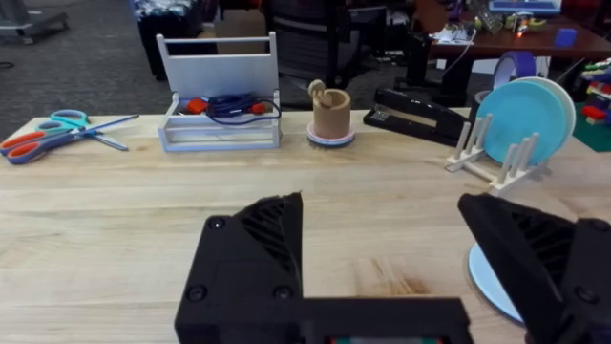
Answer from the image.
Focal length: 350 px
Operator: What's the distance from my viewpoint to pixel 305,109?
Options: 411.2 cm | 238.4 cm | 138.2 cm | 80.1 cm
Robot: 238.4 cm
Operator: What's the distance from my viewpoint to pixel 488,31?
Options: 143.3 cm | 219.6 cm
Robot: 143.3 cm
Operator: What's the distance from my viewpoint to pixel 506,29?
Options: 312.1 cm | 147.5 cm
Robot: 147.5 cm
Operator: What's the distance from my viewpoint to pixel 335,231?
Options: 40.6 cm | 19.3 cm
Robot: 40.6 cm
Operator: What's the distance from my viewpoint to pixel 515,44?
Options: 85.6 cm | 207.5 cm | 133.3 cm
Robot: 133.3 cm
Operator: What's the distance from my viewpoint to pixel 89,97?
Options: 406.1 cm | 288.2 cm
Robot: 288.2 cm
